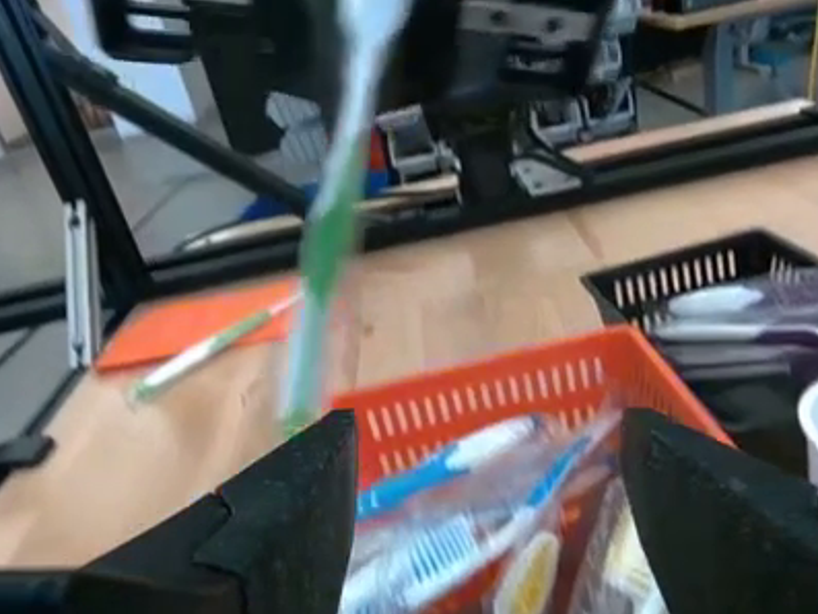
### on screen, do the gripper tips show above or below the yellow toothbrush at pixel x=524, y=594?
above

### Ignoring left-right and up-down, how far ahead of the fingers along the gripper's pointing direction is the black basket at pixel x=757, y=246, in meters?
0.275 meters

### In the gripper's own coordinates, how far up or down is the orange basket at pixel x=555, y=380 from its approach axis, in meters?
down: 0.084 meters

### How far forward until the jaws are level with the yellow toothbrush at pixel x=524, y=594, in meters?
0.055 meters

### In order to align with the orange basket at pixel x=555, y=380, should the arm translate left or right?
right

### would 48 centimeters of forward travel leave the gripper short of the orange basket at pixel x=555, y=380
no

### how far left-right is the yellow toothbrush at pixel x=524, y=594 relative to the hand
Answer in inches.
right: 0.7 inches

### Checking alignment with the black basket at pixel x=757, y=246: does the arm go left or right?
right

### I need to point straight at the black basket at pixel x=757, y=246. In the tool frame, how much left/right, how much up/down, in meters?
right: 0.180 meters and down: 0.037 meters

